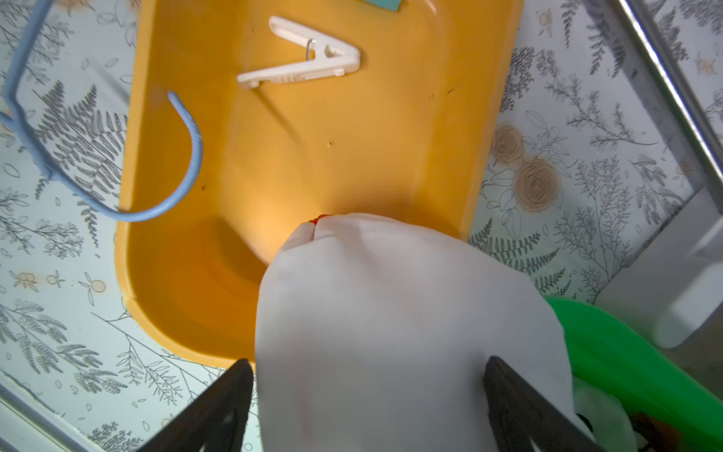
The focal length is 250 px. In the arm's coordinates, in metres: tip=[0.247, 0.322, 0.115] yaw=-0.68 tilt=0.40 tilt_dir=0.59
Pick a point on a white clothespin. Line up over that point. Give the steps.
White clothespin: at (322, 69)
Where the gripper would land: (349, 284)
Error right in the image ≈ -0.020 m
Error up in the image ≈ 0.142 m
Image right, in the arm's axes = (cos(yaw), sin(yaw)) = (cos(-0.68), sin(-0.68)) = (0.778, -0.629)
Image up, in the arm's axes = (-sin(yaw), cos(yaw)) = (0.629, 0.778)
Move = error right · image right + error up · image up = -0.020 · (0.778, -0.629) + 0.142 · (0.629, 0.778) = (0.074, 0.123) m
Goal = tip + move = (0.247, 0.322) + (0.074, 0.123) = (0.321, 0.445) m
Distance to move = √(0.074² + 0.123²) = 0.144 m
Lined up before the move (within 0.02 m)? 0.144 ≥ 0.02, so no
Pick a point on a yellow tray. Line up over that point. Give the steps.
Yellow tray: at (352, 157)
Where the gripper would land: (349, 284)
Error right in the image ≈ 0.001 m
Error up in the image ≈ 0.091 m
Image right, in the arm's axes = (cos(yaw), sin(yaw)) = (cos(-0.68), sin(-0.68)) = (0.778, -0.629)
Image up, in the arm's axes = (-sin(yaw), cos(yaw)) = (0.629, 0.778)
Move = error right · image right + error up · image up = 0.001 · (0.778, -0.629) + 0.091 · (0.629, 0.778) = (0.058, 0.070) m
Goal = tip + move = (0.247, 0.322) + (0.058, 0.070) = (0.305, 0.392) m
Distance to move = √(0.058² + 0.070²) = 0.091 m
Lined up before the move (within 0.02 m)? 0.091 ≥ 0.02, so no
